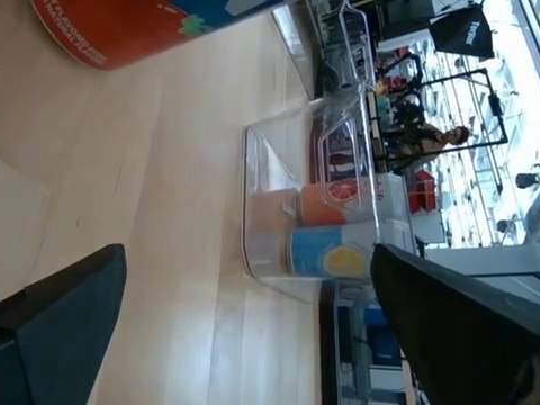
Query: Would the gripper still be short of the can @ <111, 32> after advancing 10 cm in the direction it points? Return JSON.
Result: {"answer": false}
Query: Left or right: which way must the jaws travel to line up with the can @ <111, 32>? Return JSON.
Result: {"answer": "left"}
